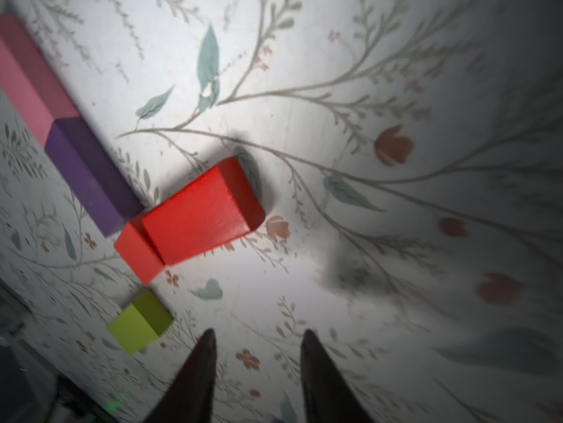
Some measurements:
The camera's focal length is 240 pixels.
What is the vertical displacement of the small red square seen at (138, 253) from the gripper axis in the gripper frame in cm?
Up: 0.7 centimetres.
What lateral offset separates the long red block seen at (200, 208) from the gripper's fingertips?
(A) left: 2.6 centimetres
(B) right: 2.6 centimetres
A
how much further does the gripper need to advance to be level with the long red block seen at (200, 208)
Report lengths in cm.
2.7 centimetres.
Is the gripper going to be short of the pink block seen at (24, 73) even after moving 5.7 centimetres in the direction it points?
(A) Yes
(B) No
A
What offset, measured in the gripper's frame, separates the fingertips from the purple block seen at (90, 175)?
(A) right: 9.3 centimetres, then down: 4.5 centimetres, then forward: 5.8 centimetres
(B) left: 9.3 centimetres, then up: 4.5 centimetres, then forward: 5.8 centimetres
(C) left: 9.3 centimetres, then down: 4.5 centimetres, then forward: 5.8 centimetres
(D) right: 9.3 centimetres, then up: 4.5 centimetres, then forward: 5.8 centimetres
B
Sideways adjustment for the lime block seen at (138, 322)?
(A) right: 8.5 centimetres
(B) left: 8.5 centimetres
B
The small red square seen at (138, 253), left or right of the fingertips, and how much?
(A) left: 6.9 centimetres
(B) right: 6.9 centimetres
A
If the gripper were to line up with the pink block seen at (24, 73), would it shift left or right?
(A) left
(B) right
A
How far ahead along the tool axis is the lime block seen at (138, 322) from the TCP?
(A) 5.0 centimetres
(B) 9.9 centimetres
A
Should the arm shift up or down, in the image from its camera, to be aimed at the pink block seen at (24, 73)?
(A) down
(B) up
B
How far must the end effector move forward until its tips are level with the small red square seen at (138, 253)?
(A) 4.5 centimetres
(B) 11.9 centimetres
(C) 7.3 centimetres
A
